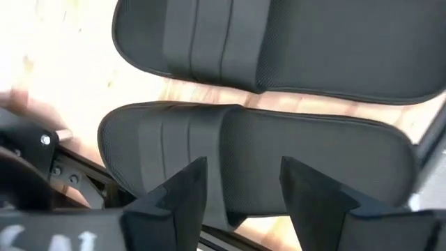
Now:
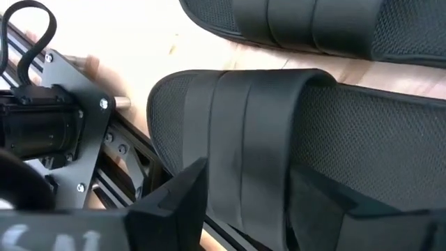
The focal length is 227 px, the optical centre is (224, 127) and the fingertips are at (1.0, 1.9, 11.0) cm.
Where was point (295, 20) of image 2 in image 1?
[210, 68]
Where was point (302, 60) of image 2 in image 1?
[218, 90]
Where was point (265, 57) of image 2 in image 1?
[193, 88]
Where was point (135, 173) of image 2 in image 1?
[92, 197]
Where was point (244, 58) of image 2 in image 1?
[176, 89]
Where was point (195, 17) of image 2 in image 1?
[131, 60]
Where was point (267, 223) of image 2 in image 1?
[214, 209]
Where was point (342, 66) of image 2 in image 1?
[245, 93]
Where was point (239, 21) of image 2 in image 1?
[170, 66]
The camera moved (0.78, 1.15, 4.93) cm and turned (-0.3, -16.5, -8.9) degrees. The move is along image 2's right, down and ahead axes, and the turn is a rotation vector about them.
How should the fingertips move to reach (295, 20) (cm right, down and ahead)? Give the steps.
In image 1: (210, 68)
Lens distortion: small
With the camera's turn undone = (210, 68) rotated by (0.3, 16.5, 8.9) degrees = (286, 69)
Shift in y = 69 - 20 = 49 px
Pixels from centre = 69 - 127 = -58 px
Depth = (focal length * move down - pixels from centre * move ahead) / shift = (227 * 1.15 - (-58) * 4.93) / 49 = (261.05 - (-285.94)) / 49 = 546.99 / 49 = 11.2 cm
Right of the camera: about 3.6 cm
Down from the camera: about -5.4 cm
From the fingertips = (right, down, depth) - fingertips = (3.6, -5.4, 11.2) - (1.0, 1.9, 11.0) = (2.6, -7.3, 0.2) cm
Would closing now pinch that exact spot? no
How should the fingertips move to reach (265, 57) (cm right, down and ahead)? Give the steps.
In image 1: (193, 88)
Lens distortion: small
With the camera's turn undone = (193, 88) rotated by (0.3, 16.5, 8.9) degrees = (265, 87)
Shift in y = 87 - 57 = 30 px
Pixels from centre = 87 - 127 = -40 px
Depth = (focal length * move down - pixels from centre * move ahead) / shift = (227 * 1.15 - (-40) * 4.93) / 30 = (261.05 - (-197.2)) / 30 = 458.25 / 30 = 15.3 cm
Right of the camera = (x - centre x) * depth / focal length = (265 - 224) * 15.3 / 227 = 2.8 cm
Down from the camera = (y - centre y) * depth / focal length = (57 - 127) * 15.3 / 227 = -4.7 cm
From the fingertips = (right, down, depth) - fingertips = (2.8, -4.7, 15.3) - (1.0, 1.9, 11.0) = (1.8, -6.6, 4.3) cm
Would closing now pinch that exact spot? no
